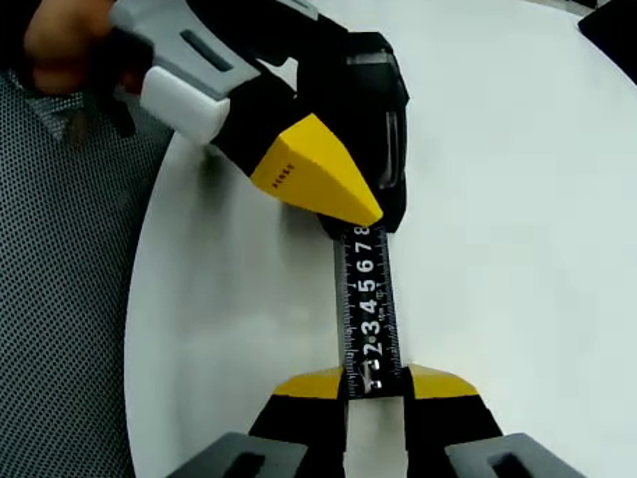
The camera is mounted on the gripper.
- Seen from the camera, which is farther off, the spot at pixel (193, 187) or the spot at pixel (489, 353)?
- the spot at pixel (193, 187)
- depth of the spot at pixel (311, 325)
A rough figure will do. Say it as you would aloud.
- fourteen centimetres
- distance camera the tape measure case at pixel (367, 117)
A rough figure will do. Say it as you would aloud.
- ten centimetres
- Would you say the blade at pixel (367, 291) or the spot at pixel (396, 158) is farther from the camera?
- the blade at pixel (367, 291)
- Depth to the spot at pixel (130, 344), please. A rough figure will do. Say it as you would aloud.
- fifteen centimetres
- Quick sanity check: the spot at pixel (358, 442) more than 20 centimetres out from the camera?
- no
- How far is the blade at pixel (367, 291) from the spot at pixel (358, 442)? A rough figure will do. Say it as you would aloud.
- seven centimetres
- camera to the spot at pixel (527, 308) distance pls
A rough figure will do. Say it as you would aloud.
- twelve centimetres
